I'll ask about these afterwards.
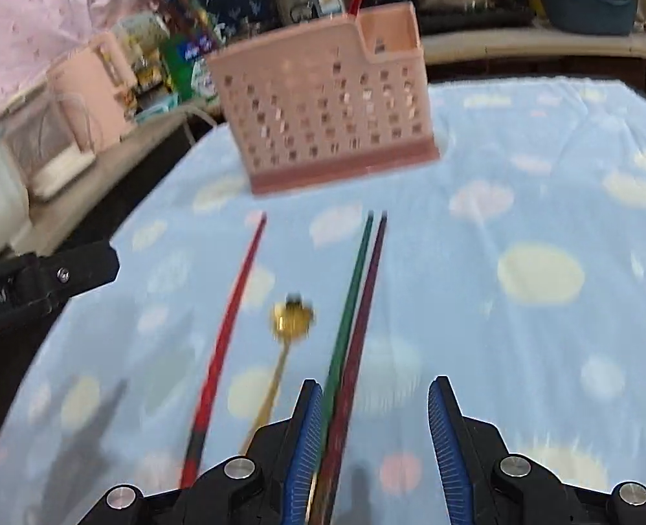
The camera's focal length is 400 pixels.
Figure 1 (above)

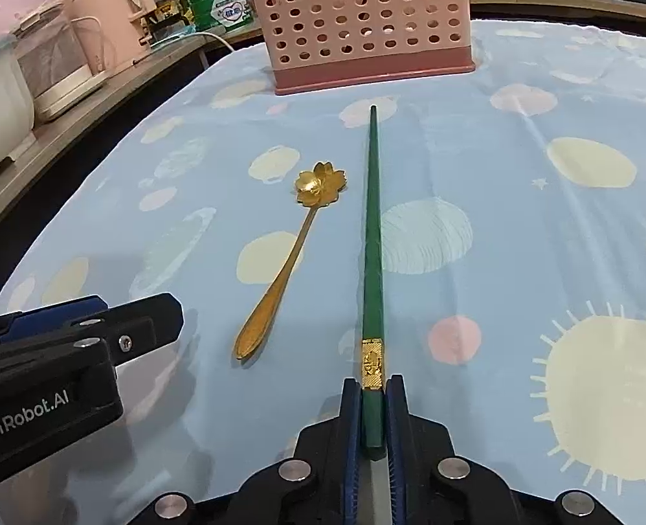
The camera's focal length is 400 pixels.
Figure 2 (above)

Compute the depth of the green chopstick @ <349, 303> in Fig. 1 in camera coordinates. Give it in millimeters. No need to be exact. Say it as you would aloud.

two hundred forty-two millimetres

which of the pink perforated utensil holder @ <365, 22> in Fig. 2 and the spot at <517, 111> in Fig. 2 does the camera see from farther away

the pink perforated utensil holder @ <365, 22> in Fig. 2

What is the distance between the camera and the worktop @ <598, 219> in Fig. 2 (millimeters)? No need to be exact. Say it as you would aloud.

one hundred fifty-two millimetres

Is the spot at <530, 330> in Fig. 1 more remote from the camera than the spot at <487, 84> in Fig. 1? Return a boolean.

false

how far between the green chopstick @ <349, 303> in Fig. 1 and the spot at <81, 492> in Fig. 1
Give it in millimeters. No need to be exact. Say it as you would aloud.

two hundred sixteen millimetres

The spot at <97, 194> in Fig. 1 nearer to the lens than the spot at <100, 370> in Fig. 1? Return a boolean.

false

